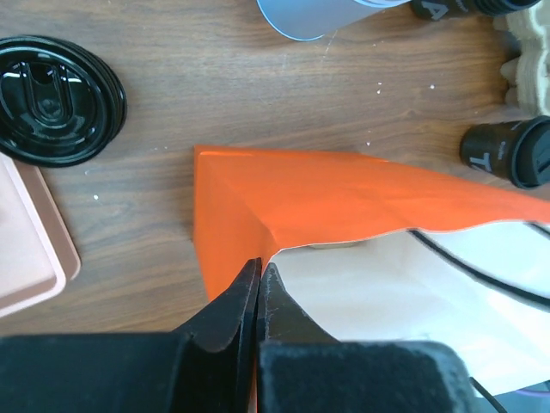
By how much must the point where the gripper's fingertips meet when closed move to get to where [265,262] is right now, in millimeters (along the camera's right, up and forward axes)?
(2, 3, -13)

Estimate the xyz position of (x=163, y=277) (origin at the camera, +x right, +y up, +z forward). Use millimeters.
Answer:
(-135, -79, 385)

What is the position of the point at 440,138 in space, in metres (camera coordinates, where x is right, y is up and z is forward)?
(0.225, 0.100, 0.469)

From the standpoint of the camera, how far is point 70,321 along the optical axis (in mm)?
362

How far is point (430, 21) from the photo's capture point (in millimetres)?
414

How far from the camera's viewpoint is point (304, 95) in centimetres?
38.4

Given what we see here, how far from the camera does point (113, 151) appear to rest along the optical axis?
33.1 centimetres

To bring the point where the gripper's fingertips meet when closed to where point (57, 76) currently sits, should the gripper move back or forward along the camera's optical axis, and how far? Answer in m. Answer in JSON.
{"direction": "forward", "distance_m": 0.086}

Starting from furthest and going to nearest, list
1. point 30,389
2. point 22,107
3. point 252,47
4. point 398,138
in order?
1. point 398,138
2. point 252,47
3. point 22,107
4. point 30,389

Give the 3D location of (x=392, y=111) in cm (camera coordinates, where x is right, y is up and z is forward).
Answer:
(14.4, 12.6, 43.0)

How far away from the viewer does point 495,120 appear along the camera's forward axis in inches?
19.55

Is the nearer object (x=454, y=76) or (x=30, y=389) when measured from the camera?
(x=30, y=389)

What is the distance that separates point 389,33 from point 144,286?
414 mm

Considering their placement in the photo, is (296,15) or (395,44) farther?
(395,44)

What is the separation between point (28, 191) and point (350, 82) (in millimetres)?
348

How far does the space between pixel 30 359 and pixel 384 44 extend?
1.479 feet

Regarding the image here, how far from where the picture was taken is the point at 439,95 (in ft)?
1.47

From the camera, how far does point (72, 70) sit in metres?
0.23

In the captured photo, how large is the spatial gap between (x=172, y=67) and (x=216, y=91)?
0.05 metres

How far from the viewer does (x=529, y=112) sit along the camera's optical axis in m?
0.45

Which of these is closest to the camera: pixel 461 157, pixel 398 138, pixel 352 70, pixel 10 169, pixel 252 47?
pixel 10 169

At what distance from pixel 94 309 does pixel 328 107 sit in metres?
0.35

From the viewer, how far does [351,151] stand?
0.42 m

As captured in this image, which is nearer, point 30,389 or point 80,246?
point 30,389

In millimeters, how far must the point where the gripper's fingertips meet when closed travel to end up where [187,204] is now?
245

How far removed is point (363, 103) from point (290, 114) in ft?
0.32

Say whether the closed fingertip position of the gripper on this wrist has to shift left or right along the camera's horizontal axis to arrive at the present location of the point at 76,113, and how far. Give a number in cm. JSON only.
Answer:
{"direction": "left", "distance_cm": 14.5}
